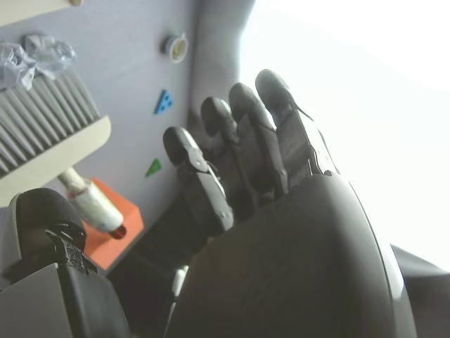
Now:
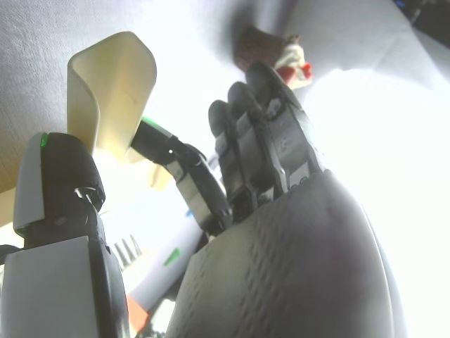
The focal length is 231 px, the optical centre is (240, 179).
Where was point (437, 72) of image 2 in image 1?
out of view
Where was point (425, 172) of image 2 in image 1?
[376, 11]
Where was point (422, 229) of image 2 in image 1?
[383, 88]
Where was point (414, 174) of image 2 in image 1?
[367, 16]
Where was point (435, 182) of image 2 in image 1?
[388, 21]
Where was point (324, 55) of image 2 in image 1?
out of view
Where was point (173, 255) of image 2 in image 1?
[154, 168]
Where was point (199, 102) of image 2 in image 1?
out of view
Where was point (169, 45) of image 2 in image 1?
out of view
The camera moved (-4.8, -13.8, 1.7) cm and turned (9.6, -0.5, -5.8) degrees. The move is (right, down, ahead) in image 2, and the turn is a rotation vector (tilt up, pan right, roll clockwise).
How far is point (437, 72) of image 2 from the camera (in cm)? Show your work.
Match in image 1: out of view, so can't triangulate
Depth ~ 22.9 cm
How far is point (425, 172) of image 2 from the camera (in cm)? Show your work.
Match in image 1: (376, 11)
Lens distortion: small
With the camera's turn undone = (376, 11) rotated by (-9.6, 0.5, 5.8) degrees = (379, 76)
Shift in y = 76 - 172 = -96 px
Pixels from centre = 76 - 179 = -103 px
Depth = (focal length * move down - pixels from centre * move ahead) / shift = (231 * (-13.8) - (-103) * 1.7) / (-96) = (-3187.8 - (-175.1)) / (-96) = -3012.7 / (-96) = 31.4 cm
